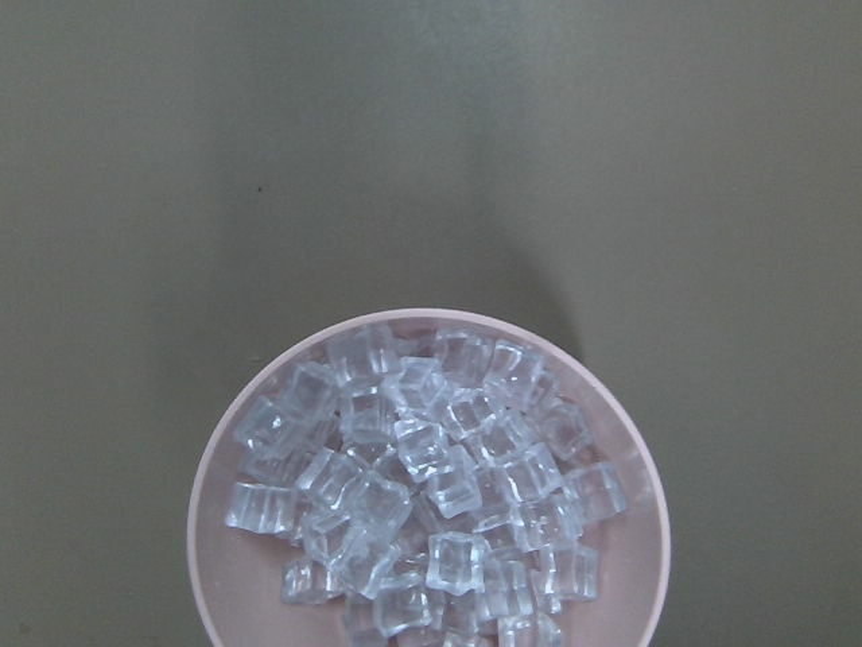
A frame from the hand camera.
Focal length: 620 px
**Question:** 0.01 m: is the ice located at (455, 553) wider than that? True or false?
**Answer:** true

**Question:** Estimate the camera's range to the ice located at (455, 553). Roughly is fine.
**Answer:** It's about 29 cm away.

